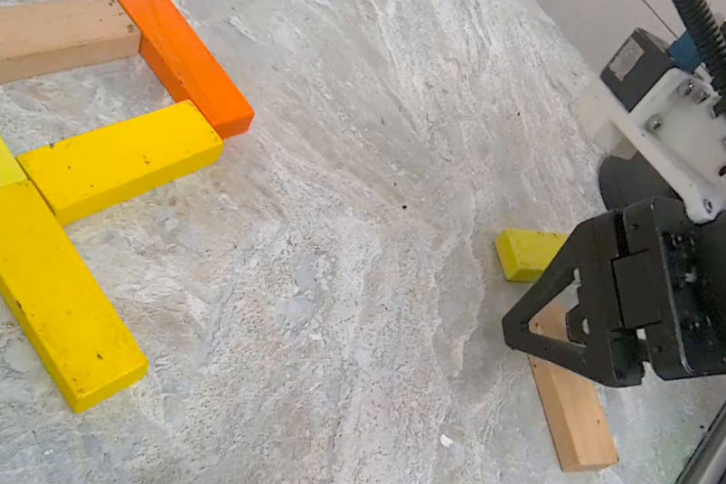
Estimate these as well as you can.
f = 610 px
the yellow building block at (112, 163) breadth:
33 millimetres
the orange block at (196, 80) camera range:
319 millimetres
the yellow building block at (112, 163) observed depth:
273 millimetres
